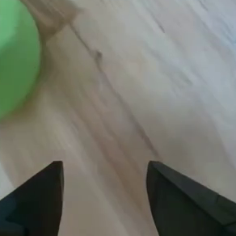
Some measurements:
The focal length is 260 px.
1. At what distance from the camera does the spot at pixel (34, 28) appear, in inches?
Depth: 5.0 in.
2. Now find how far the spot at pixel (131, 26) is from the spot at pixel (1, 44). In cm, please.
They're about 5.9 cm apart.
